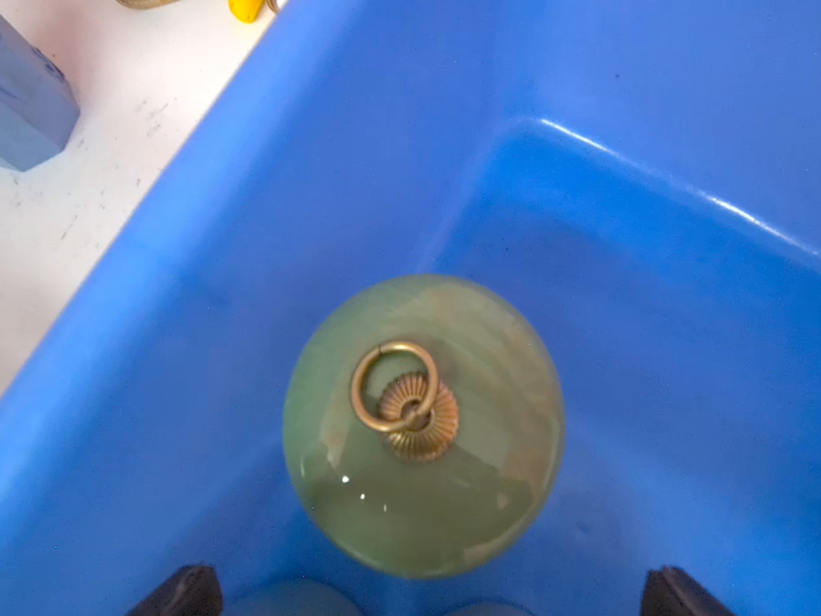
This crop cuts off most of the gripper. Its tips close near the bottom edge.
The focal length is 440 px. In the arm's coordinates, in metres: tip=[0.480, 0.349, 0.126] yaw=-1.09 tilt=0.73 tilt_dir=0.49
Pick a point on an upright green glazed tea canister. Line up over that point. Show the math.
Upright green glazed tea canister: at (429, 516)
Where the gripper would land: (442, 573)
Offset right in the picture ≈ -0.003 m
Offset up in the picture ≈ 0.013 m
Picture right, in the arm's axes = (cos(yaw), sin(yaw)) = (cos(-1.09), sin(-1.09)) = (0.462, -0.887)
Picture up, in the arm's axes = (-sin(yaw), cos(yaw)) = (0.887, 0.462)
Move = offset right × picture right + offset up × picture up = -0.003 × (0.462, -0.887) + 0.013 × (0.887, 0.462) = (0.010, 0.009) m
New position = tip + move = (0.480, 0.349) + (0.010, 0.009) = (0.490, 0.358) m
Length of the move = √(0.010² + 0.009²) = 0.013 m
Lined up before moving (within 0.02 m)? 0.013 < 0.02, so yes
